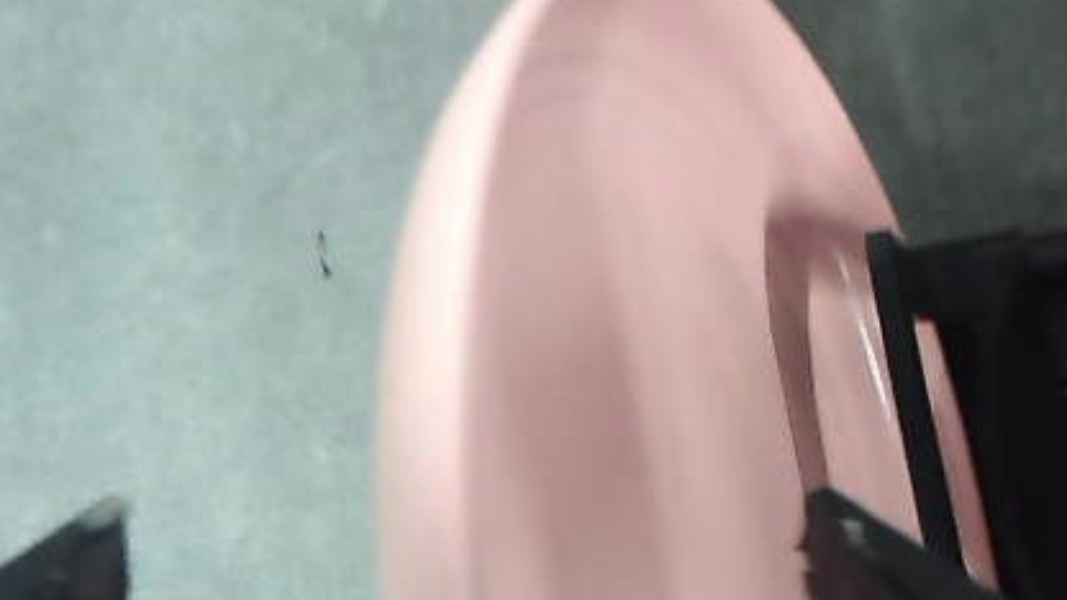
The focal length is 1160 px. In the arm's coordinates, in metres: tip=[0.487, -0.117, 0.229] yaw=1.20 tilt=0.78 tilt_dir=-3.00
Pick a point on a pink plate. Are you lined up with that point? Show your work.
Pink plate: at (634, 347)
Going straight down, the gripper lands at: (762, 569)
Offset right in the image: about -0.010 m
Offset up in the image: about 0.038 m
Image right, in the arm's axes = (cos(yaw), sin(yaw)) = (cos(1.20), sin(1.20)) = (0.362, 0.932)
Image up, in the arm's axes = (-sin(yaw), cos(yaw)) = (-0.932, 0.362)
Move = offset right * image right + offset up * image up = -0.010 * (0.362, 0.932) + 0.038 * (-0.932, 0.362) = (-0.039, 0.004) m
Goal = tip + move = (0.487, -0.117) + (-0.039, 0.004) = (0.448, -0.113) m
Distance to move = sqrt((-0.039)^2 + 0.004^2) = 0.039 m
Lined up (within 0.02 m)? 0.039 >= 0.02, so no
